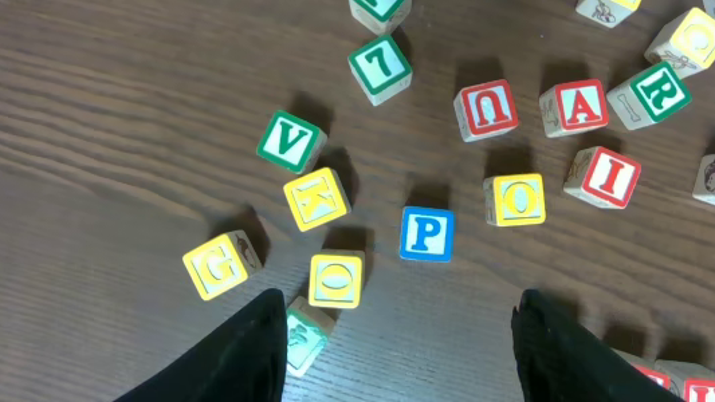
fingertips—the yellow cube at (x=318, y=201) distance?
a. 26.0 cm
b. 16.8 cm
Answer: b.
If the end effector travels 30 cm straight along where it's pointed, does it stop short of the yellow-topped end cube at (x=336, y=265)?
a. No
b. Yes
Answer: a.
In a straight line, how far is the green-topped cube at (x=381, y=67) from the fingertips?
a. 38.0 cm
b. 149.4 cm
c. 75.4 cm
d. 19.2 cm
Answer: d.
Tell me which way, left or right, the TCP should go for the yellow-topped end cube at (x=336, y=265).
a. right
b. left
Answer: b.
